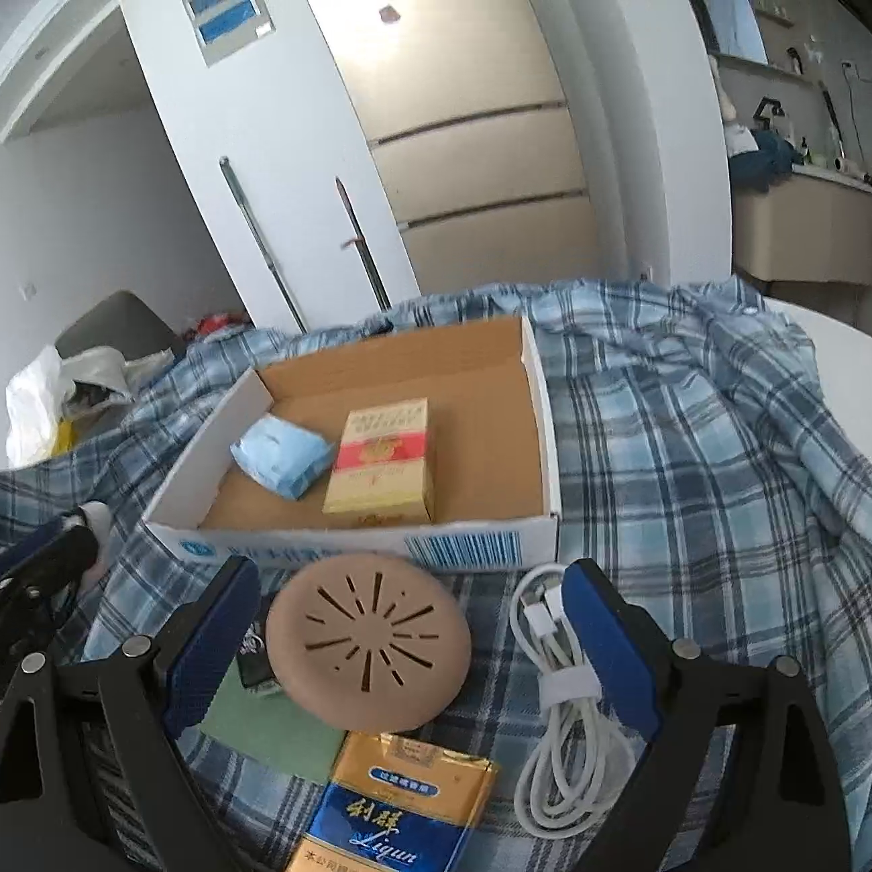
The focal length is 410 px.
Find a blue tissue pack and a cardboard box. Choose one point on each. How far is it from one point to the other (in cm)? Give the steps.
Blue tissue pack: pixel (276, 452), depth ≈ 26.2 cm
Cardboard box: pixel (477, 373), depth ≈ 30.9 cm
Difference in the image plane ≈ 15.2 cm
Depth difference = 30.9 − 26.2 = 4.7 cm
Total distance = √(difference in the image plane² + depth difference²) = √(15.2² + 4.7²) = 15.9 cm
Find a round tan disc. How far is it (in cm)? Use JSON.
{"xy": [369, 646], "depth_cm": 14.3}
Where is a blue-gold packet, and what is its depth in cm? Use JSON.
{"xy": [400, 791], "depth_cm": 10.6}
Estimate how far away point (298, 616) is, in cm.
14.5
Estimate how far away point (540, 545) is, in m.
0.164
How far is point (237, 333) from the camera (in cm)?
48.4
